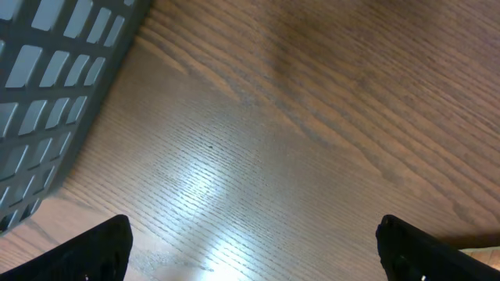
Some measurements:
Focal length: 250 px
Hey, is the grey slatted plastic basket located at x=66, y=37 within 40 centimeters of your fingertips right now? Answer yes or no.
yes
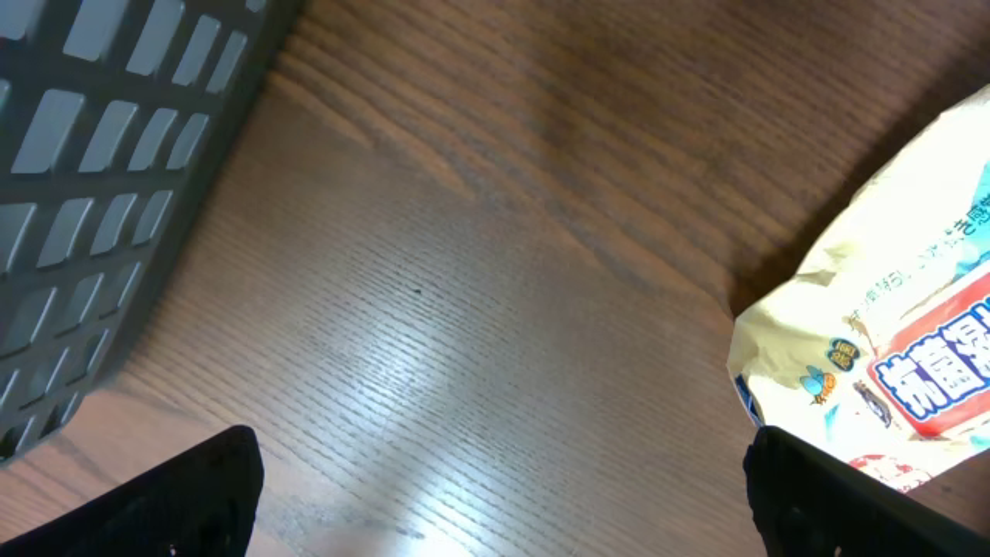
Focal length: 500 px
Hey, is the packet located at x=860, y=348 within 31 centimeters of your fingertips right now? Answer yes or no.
yes
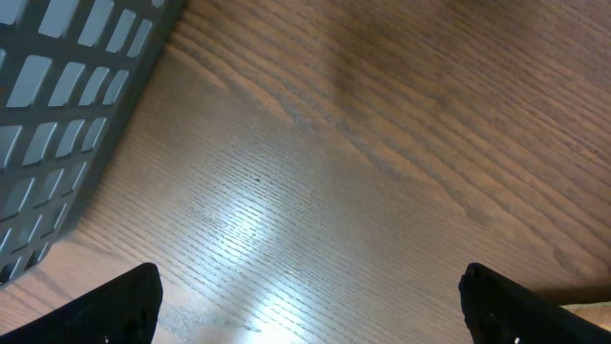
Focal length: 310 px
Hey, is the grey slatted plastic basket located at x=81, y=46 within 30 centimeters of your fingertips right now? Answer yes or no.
yes
